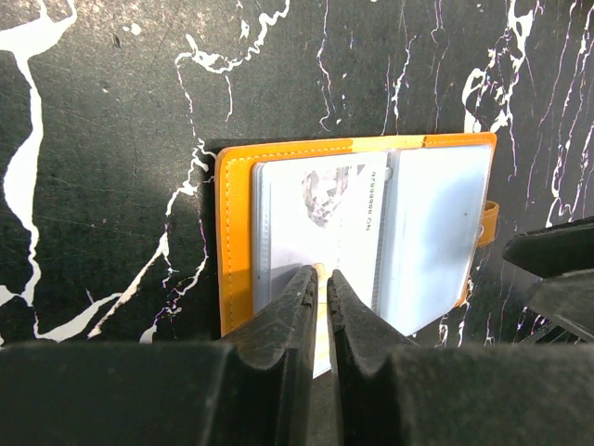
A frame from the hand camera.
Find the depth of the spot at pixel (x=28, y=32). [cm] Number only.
9.5
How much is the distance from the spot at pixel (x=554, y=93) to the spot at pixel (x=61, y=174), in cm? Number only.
28.5
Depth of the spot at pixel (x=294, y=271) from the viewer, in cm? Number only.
14.6
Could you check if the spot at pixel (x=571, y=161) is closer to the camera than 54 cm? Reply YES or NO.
YES
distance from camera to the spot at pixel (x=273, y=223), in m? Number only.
0.134
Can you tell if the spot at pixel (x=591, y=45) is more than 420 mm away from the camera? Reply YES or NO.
NO
